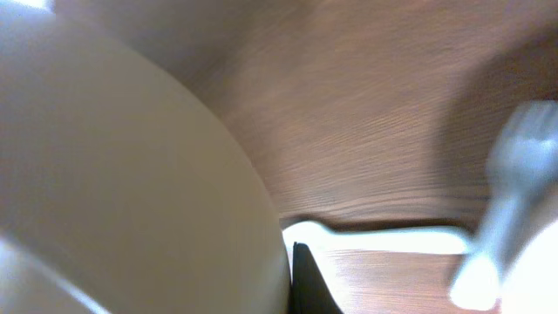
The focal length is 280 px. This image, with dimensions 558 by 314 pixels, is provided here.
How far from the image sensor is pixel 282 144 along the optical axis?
0.257 m

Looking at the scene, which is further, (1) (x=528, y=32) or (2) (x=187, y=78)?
(2) (x=187, y=78)

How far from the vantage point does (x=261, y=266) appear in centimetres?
6.5

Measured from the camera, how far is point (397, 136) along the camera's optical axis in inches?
7.82

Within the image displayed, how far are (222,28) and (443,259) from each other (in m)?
0.262

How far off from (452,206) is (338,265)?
0.405 feet

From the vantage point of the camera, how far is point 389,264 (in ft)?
0.795

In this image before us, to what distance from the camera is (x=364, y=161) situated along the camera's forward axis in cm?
22.0

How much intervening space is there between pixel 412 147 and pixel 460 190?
0.042 metres

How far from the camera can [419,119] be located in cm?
18.6

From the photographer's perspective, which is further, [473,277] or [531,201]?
[473,277]

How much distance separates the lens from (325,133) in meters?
0.229

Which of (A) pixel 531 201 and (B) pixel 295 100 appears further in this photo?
(B) pixel 295 100

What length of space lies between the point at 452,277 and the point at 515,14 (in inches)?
7.13

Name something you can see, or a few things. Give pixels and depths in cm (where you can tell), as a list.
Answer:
- white spoon [383,237]: 23.5 cm
- blurred fork [523,157]: 16.3 cm
- wooden table [350,104]: 20.9 cm
- cream bowl [122,174]

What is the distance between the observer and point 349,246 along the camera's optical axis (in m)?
0.259

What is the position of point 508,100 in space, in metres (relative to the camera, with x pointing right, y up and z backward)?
(0.130, 0.031, -0.157)

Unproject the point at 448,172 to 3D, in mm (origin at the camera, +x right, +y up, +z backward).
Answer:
(115, -11, -189)
